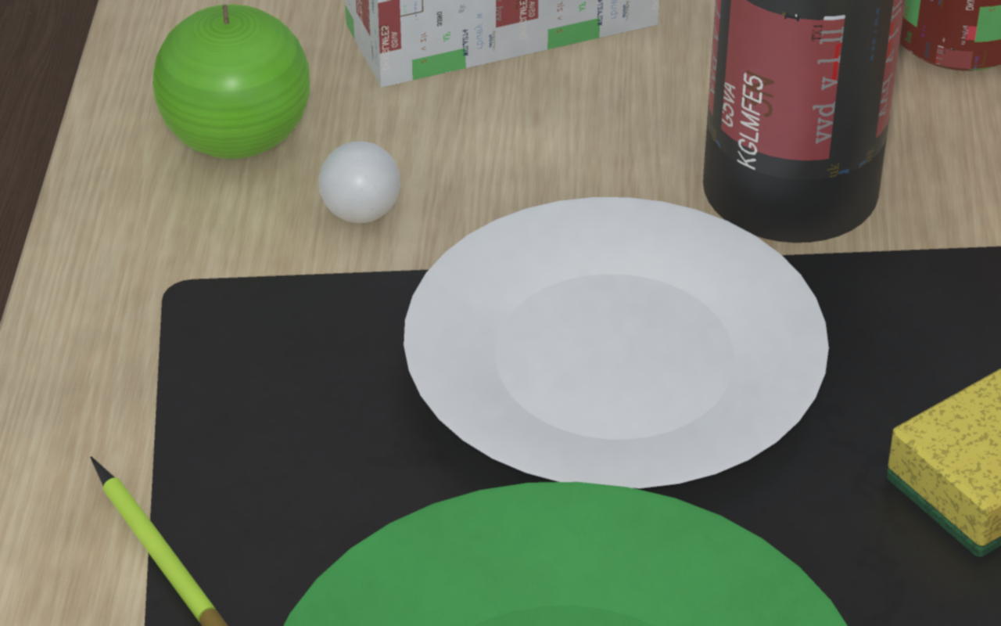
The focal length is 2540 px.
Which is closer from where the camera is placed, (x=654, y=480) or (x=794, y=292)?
(x=654, y=480)

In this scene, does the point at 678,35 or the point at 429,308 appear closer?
the point at 429,308

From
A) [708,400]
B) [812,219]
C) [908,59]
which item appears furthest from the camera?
[908,59]

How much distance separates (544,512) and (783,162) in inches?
9.12

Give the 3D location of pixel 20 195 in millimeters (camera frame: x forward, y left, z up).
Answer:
(2279, 430, 105)

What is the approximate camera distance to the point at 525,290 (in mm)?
1204

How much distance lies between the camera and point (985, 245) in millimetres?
1238

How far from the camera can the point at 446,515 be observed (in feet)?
3.526

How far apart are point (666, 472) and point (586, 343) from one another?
0.099m

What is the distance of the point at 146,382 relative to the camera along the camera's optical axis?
46.00 inches

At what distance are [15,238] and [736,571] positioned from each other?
1301 millimetres

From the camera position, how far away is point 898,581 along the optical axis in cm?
107.8

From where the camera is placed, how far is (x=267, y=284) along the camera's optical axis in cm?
121.5

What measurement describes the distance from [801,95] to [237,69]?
0.899 ft

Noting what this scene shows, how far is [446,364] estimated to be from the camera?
1.157 meters

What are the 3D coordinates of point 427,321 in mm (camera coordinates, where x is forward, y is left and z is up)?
(1174, 34, -4)

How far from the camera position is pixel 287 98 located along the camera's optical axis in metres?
1.252
